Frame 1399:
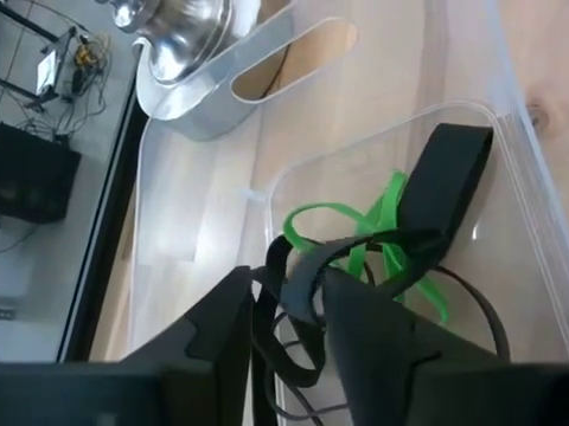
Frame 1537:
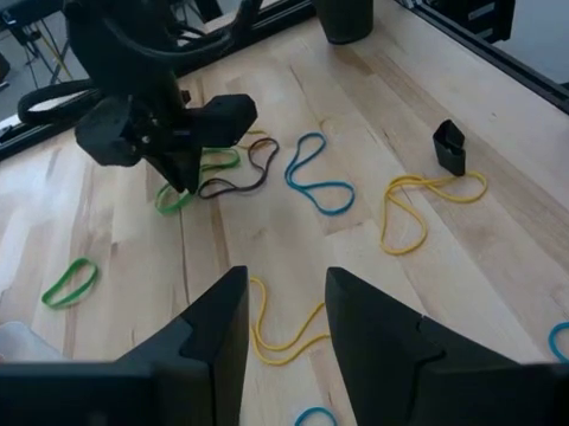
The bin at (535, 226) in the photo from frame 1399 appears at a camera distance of 0.15 metres.
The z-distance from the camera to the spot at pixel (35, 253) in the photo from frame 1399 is 2.37 metres.
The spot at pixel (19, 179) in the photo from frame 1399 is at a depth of 2.10 metres.
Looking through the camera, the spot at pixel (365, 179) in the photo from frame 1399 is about 0.19 metres away.
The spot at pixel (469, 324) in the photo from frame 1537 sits 0.26 metres from the camera.
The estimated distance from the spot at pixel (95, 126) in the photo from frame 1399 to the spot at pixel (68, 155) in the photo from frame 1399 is 0.25 metres.
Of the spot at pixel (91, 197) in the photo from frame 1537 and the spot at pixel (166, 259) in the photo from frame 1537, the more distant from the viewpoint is the spot at pixel (91, 197) in the photo from frame 1537.
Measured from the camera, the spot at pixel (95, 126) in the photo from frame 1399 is 2.33 metres away.
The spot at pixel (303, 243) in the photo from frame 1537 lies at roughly 0.34 metres from the camera.
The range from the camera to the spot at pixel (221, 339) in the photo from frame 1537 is 0.06 metres.
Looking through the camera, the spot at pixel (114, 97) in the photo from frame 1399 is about 2.27 metres away.
